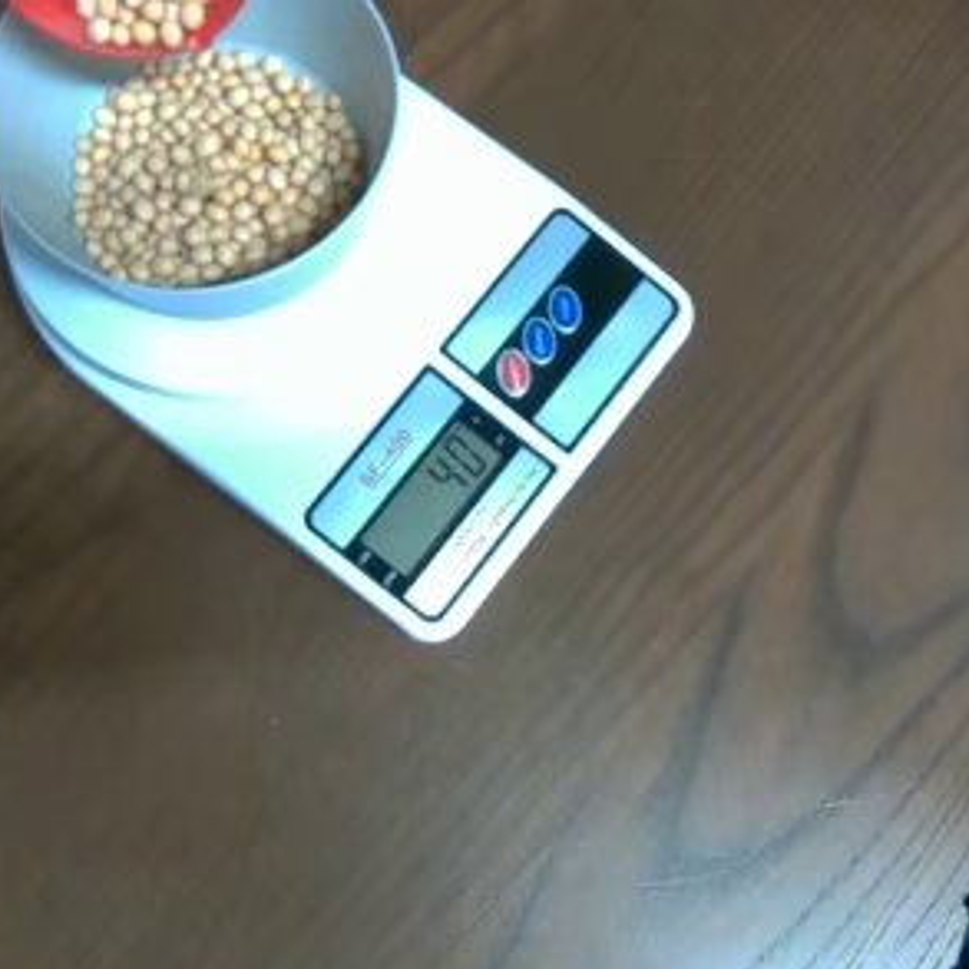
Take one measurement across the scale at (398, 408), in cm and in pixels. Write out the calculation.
Physical size: about 15.3 cm
Opposite edges: (197, 471), (465, 123)
Size in pixels = sqrt((465 - 197)^2 + (471 - 123)^2) = 439 px
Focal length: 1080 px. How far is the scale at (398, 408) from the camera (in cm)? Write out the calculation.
Depth = focal length * physical size / size in pixels = 1080 * 15.3 / 439 = 37.6 cm
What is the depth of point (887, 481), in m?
0.38
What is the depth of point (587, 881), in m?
0.35
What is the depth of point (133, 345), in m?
0.34
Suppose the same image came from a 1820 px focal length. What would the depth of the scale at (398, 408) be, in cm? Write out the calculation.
Depth = focal length * physical size / size in pixels = 1820 * 15.3 / 439 = 63.4 cm
